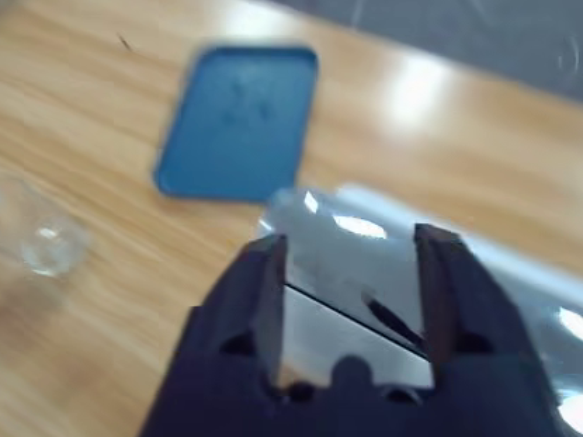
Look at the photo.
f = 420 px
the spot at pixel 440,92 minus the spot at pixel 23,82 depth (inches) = -6
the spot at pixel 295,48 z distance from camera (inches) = 23
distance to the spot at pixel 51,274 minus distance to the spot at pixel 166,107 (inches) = -4
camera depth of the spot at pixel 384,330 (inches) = 7
